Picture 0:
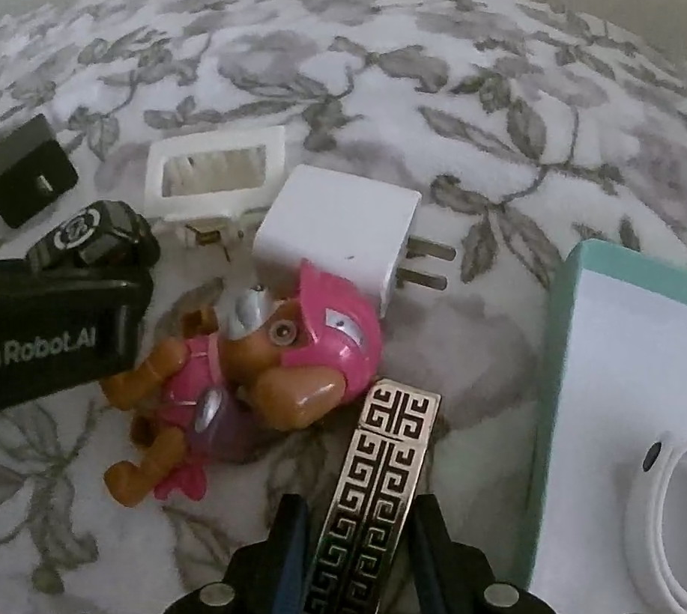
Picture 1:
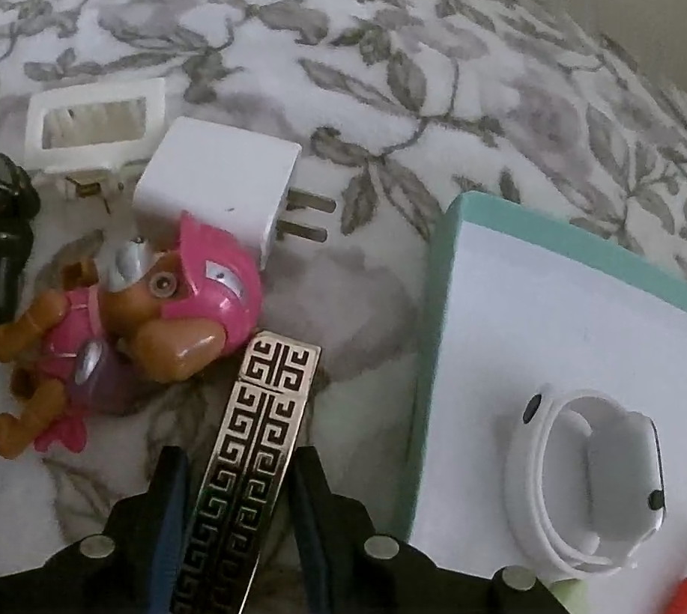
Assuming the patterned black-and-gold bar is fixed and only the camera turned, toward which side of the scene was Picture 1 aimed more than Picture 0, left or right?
Right
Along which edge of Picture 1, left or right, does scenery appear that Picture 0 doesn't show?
Right
